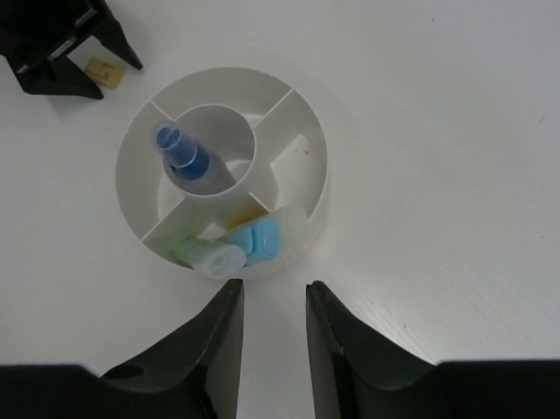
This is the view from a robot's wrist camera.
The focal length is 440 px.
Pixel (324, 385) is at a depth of 9.1 centimetres.
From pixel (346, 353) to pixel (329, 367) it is 0.4 centimetres.
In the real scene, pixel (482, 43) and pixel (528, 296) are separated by 22.3 centimetres, point to point.
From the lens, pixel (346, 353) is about 8.3 centimetres away.
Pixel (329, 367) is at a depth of 8.2 centimetres.
